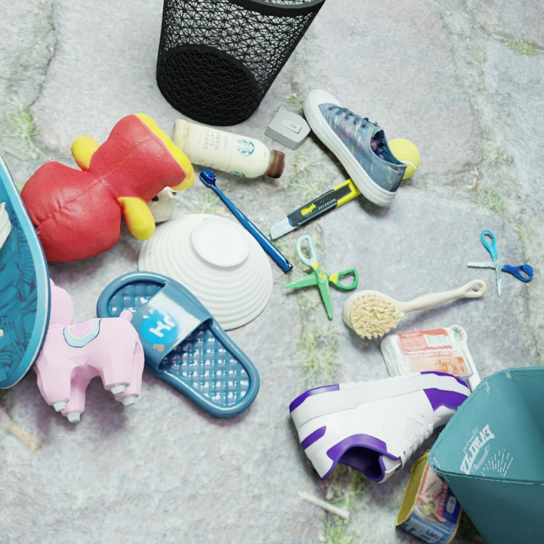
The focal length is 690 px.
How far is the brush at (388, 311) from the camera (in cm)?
98.1
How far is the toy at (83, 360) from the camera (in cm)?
73.7
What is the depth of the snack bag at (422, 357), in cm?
94.0
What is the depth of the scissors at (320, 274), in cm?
95.4
